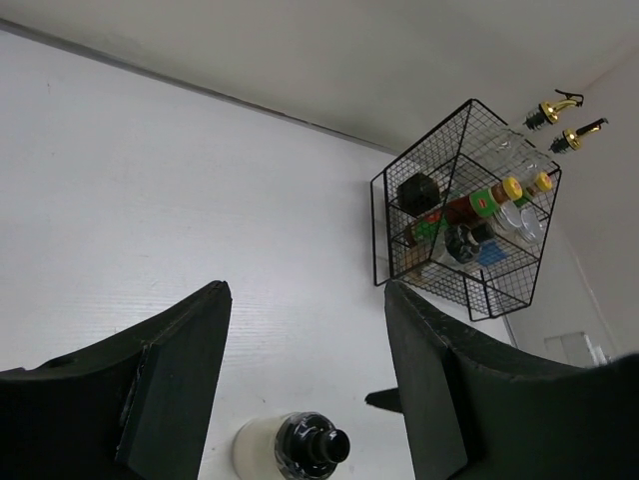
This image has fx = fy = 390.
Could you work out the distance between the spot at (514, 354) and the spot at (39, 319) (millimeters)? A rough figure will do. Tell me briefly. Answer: Approximately 405 millimetres.
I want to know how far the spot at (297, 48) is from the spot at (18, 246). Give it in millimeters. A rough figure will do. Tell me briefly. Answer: Just about 441 millimetres.
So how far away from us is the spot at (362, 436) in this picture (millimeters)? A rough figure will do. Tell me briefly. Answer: 495 millimetres.
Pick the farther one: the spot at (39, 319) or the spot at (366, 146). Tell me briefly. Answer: Looks like the spot at (366, 146).
